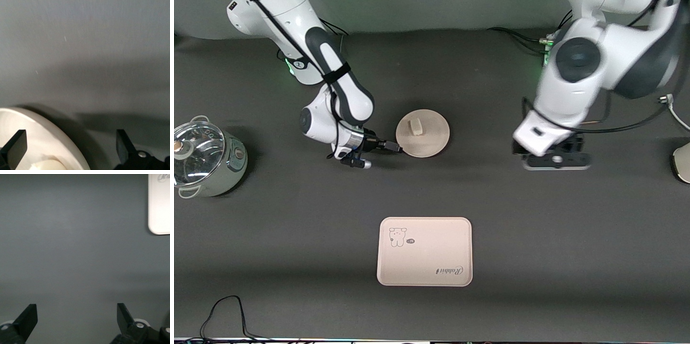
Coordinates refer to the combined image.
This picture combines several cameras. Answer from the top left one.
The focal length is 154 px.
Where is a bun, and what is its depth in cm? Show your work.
Location: (48, 169)
Edge pixels: (30, 167), (65, 167)
Span in the image = 65 − 30 = 35 px
True span ≈ 5.1 cm
Depth = focal length × true span ÷ span in the image = 154 × 5.1 ÷ 35 = 22.4 cm
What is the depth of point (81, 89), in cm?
15.7
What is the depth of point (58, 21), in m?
0.138
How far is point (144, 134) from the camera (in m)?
0.144
